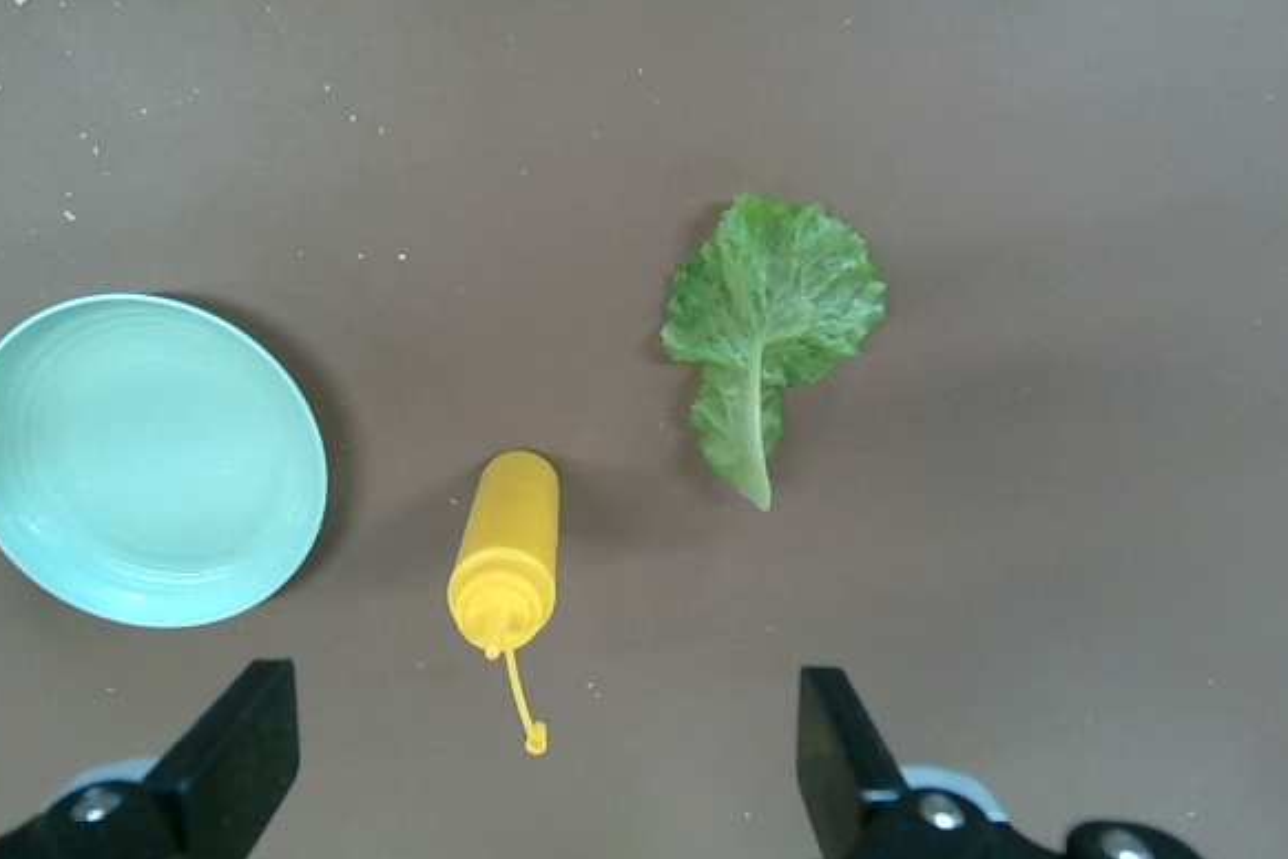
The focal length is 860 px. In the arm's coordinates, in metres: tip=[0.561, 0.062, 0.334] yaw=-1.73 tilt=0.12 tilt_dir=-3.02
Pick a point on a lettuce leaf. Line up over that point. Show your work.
Lettuce leaf: pixel (780, 297)
Going straight down, the gripper lands at: (567, 344)
Gap right in the image ≈ 0.117 m
Gap up in the image ≈ 0.027 m
Image right, in the arm's axes = (cos(yaw), sin(yaw)) = (cos(-1.73), sin(-1.73)) = (-0.159, -0.987)
Image up, in the arm's axes = (-sin(yaw), cos(yaw)) = (0.987, -0.159)
Move = gap right × image right + gap up × image up = 0.117 × (-0.159, -0.987) + 0.027 × (0.987, -0.159) = (0.008, -0.120) m
New position = tip + move = (0.561, 0.062) + (0.008, -0.120) = (0.569, -0.058) m
Distance to move = √(0.008² + (-0.120)²) = 0.120 m
Already lined up (within 0.02 m)? 0.120 ≥ 0.02, so no
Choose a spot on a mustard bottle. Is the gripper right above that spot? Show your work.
Mustard bottle: pixel (505, 570)
Going straight down, the gripper lands at: (567, 344)
Gap right in the image ≈ -0.026 m
Gap up in the image ≈ -0.069 m
Image right, in the arm's axes = (cos(yaw), sin(yaw)) = (cos(-1.73), sin(-1.73)) = (-0.159, -0.987)
Image up, in the arm's axes = (-sin(yaw), cos(yaw)) = (0.987, -0.159)
Move = gap right × image right + gap up × image up = -0.026 × (-0.159, -0.987) + (-0.069) × (0.987, -0.159) = (-0.064, 0.037) m
New position = tip + move = (0.561, 0.062) + (-0.064, 0.037) = (0.497, 0.099) m
Distance to move = √((-0.064)² + 0.037²) = 0.074 m
Lined up (within 0.02 m)? 0.074 ≥ 0.02, so no
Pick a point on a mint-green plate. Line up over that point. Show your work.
Mint-green plate: pixel (147, 457)
Going straight down, the gripper lands at: (567, 344)
Gap right in the image ≈ -0.244 m
Gap up in the image ≈ -0.063 m
Image right, in the arm's axes = (cos(yaw), sin(yaw)) = (cos(-1.73), sin(-1.73)) = (-0.159, -0.987)
Image up, in the arm's axes = (-sin(yaw), cos(yaw)) = (0.987, -0.159)
Move = gap right × image right + gap up × image up = -0.244 × (-0.159, -0.987) + (-0.063) × (0.987, -0.159) = (-0.023, 0.251) m
New position = tip + move = (0.561, 0.062) + (-0.023, 0.251) = (0.538, 0.313) m
Distance to move = √((-0.023)² + 0.251²) = 0.252 m
Already lined up (within 0.02 m)? 0.252 ≥ 0.02, so no
